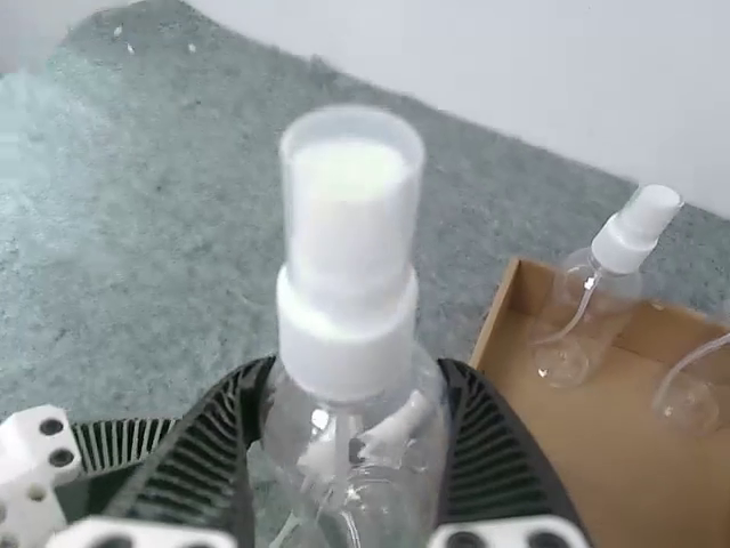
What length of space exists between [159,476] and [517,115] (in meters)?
0.53

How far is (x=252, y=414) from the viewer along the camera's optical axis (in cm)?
11.7

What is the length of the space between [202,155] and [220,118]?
0.186 ft

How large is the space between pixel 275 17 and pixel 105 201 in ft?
1.01

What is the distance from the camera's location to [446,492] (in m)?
0.09

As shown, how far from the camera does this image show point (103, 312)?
403 millimetres

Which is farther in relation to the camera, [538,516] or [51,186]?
[51,186]

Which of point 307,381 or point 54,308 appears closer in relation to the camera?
point 307,381

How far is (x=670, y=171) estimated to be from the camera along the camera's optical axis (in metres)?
0.50

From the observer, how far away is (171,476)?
90 mm

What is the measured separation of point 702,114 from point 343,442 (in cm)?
47.7

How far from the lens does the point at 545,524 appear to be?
0.257 feet

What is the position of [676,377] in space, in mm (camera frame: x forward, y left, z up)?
(383, -223, -76)

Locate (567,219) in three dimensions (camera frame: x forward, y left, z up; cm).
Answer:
(48.0, -17.9, 5.2)

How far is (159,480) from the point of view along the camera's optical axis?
89 millimetres

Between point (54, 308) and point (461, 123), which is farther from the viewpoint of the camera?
point (461, 123)

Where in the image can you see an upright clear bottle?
(348, 285)

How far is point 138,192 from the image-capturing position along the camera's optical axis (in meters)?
0.47
